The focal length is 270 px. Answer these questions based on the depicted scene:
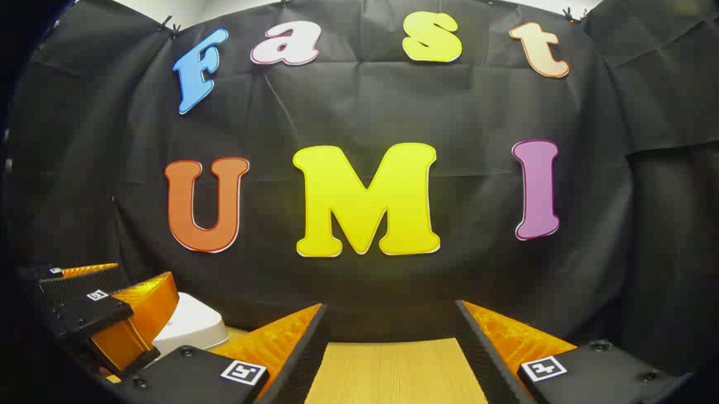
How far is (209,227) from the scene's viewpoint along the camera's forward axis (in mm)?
648

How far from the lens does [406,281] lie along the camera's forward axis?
24.86 inches

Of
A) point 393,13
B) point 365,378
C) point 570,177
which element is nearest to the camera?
point 365,378

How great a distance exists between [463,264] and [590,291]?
1.734ft

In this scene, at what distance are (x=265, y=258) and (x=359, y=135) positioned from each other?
0.432 metres

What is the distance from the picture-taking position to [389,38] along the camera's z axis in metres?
0.662

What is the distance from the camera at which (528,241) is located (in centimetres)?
60.8

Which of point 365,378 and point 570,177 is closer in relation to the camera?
point 365,378

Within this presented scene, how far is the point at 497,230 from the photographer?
0.609 meters

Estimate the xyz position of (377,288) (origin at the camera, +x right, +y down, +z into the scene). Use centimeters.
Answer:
(4.1, 25.2, 64.0)

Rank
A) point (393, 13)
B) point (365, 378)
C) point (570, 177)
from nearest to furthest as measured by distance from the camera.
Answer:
point (365, 378) → point (570, 177) → point (393, 13)

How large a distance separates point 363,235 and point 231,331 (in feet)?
1.954

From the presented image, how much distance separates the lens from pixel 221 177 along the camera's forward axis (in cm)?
64.8

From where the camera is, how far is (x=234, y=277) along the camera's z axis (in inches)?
25.59

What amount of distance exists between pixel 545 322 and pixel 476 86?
0.895 metres

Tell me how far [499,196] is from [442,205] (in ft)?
0.516

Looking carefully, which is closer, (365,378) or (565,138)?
(365,378)

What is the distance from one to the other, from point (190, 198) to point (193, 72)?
0.486 metres

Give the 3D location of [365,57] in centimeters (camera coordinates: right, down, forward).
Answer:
(0.6, -47.9, 66.7)

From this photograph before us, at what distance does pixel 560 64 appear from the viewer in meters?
0.615

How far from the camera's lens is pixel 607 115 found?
0.575 m

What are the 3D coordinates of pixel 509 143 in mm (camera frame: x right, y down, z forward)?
(404, -180, 618)

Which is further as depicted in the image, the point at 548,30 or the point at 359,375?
the point at 548,30
